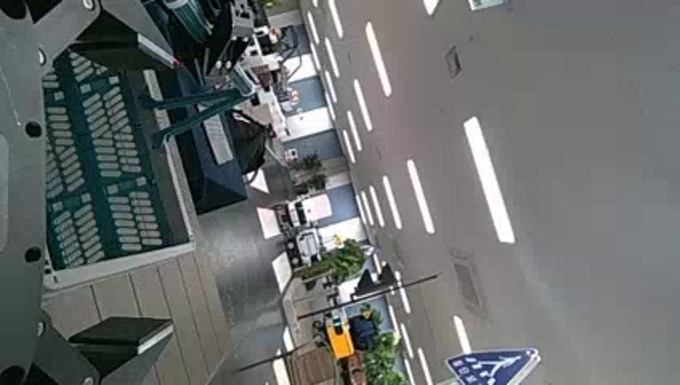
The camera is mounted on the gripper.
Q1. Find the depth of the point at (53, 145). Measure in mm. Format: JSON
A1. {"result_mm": 372}

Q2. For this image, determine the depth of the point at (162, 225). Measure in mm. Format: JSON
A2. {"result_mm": 382}

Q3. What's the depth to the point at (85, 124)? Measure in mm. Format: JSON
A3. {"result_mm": 378}

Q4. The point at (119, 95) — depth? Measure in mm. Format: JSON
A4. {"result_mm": 380}

